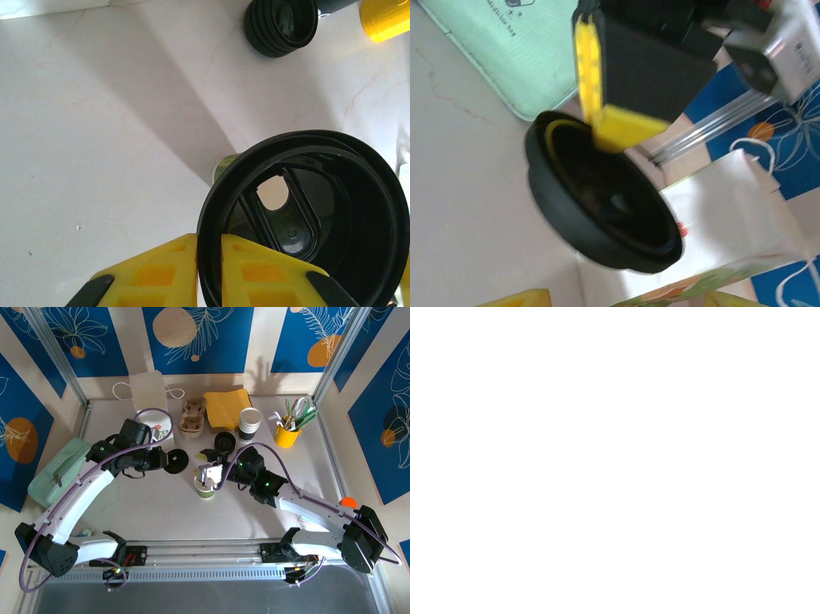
TCP proximity winner the white paper bag at [729, 216] vs the held lid at [602, 199] - the held lid
